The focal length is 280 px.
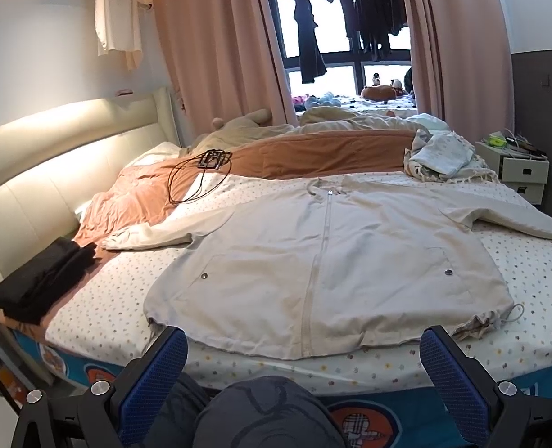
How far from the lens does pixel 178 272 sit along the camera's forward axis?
1.881ft

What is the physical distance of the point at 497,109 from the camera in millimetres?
1370

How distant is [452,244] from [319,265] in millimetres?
276

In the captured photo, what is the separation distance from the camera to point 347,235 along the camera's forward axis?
585 mm

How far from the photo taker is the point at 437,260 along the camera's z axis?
1.429ft

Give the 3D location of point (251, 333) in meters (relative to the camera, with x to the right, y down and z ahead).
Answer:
(-0.038, 0.156, 0.372)

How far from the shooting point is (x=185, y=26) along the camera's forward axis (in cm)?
161.7

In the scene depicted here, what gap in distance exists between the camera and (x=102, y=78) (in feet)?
4.549

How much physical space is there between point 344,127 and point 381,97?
1367 mm

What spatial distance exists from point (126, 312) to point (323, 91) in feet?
8.504

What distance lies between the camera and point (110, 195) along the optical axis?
1184 mm

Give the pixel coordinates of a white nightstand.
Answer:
(518, 169)

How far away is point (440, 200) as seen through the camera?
2.232 feet

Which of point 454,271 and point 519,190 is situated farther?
point 519,190

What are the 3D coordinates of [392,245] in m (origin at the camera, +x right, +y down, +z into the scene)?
(0.230, 0.040, 0.513)

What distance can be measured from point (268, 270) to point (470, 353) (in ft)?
1.216

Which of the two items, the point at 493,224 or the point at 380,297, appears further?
the point at 493,224

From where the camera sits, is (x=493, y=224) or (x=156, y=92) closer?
(x=493, y=224)
